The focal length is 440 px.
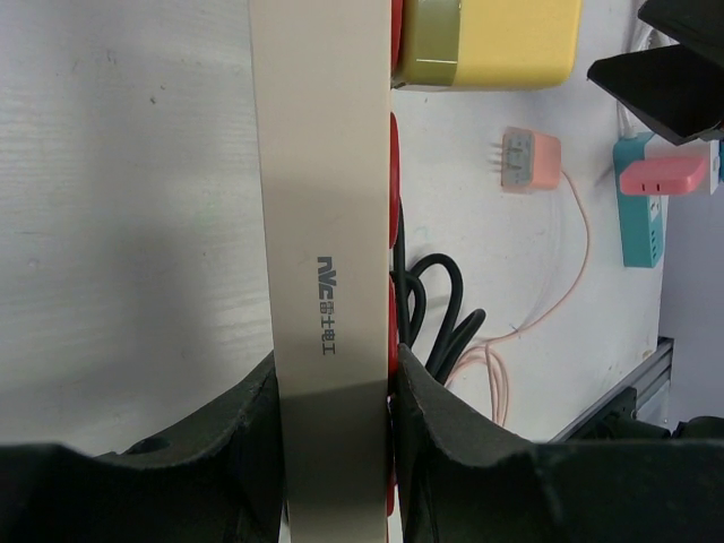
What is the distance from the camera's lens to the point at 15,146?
14.2 cm

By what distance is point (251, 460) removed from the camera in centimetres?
8.1

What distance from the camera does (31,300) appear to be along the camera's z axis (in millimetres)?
148

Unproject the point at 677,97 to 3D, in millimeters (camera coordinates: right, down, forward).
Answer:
(208, -120, 294)

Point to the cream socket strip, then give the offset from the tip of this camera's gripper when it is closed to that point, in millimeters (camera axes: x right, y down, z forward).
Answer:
[322, 226], offset (-2, -35, -54)

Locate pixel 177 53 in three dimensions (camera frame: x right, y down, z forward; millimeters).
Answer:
(-76, -87, 172)

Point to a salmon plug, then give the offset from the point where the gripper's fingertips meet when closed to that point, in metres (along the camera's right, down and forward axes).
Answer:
(528, 158), offset (0.124, -0.109, 0.171)

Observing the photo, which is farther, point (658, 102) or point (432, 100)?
point (658, 102)

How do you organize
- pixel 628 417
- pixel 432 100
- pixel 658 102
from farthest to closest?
pixel 628 417, pixel 658 102, pixel 432 100

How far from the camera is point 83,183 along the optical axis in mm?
155

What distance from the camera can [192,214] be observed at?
183 millimetres

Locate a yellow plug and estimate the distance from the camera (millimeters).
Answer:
[487,43], 104 millimeters

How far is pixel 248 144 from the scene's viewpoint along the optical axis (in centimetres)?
19.6

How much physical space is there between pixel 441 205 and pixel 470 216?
3.3 centimetres

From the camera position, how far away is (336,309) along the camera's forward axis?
0.331ft

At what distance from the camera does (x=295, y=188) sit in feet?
0.300

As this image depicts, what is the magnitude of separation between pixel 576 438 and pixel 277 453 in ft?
1.549

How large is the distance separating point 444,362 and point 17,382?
19.6cm

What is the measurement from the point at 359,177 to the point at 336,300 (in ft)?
0.091

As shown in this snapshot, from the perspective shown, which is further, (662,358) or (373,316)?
(662,358)
